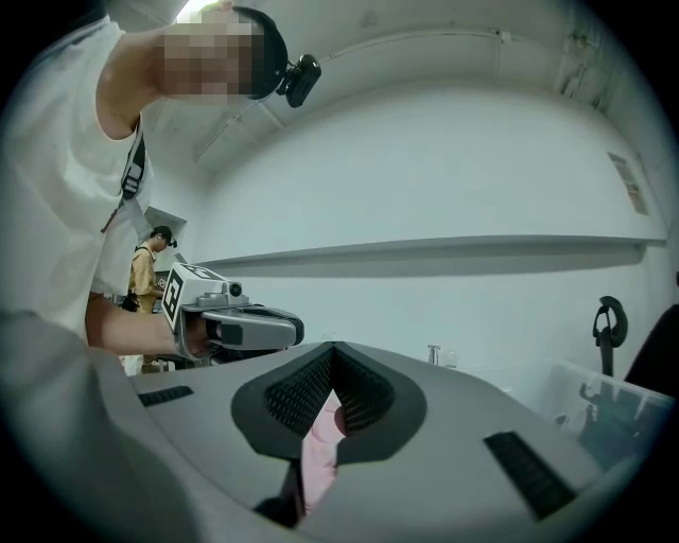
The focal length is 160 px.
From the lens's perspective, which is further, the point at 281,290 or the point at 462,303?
the point at 281,290

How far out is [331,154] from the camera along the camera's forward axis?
3.472 feet

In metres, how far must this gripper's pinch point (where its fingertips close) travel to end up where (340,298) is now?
0.879

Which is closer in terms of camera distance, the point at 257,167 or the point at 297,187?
the point at 297,187

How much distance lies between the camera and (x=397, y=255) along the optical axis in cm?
87.9

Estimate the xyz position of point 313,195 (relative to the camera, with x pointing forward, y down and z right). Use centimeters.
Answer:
(103.8, -49.2, -16.3)

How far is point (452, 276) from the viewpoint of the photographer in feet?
2.396

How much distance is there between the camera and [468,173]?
631 millimetres

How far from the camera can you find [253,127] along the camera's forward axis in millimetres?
1468

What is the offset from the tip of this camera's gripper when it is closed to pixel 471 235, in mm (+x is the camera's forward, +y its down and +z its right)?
(483, -194, 609)

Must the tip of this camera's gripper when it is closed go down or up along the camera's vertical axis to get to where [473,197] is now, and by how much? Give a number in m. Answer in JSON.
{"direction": "up", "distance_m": 0.393}

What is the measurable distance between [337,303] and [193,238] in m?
2.512

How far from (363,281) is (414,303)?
31.2 cm

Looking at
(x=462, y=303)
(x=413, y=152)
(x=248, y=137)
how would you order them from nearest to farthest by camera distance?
(x=462, y=303), (x=413, y=152), (x=248, y=137)

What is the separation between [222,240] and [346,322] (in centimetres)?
154.4

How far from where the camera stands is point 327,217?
0.950 m

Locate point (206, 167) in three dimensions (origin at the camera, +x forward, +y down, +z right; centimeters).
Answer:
(200.1, -170.8, -222.5)

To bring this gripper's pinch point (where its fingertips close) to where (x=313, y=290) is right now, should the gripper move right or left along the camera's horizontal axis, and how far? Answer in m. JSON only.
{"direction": "left", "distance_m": 0.154}

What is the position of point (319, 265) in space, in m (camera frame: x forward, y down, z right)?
(1.084, -0.012, -0.119)

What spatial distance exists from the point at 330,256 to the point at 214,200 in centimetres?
208.5

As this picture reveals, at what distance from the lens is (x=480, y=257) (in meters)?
0.680

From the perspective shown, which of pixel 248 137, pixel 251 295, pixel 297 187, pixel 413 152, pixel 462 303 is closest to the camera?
pixel 462 303

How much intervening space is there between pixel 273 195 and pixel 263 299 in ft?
2.892

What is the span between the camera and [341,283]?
39.01 inches

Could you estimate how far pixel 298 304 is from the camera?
109.7 centimetres

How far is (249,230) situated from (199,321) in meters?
1.339

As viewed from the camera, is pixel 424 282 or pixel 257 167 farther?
pixel 257 167
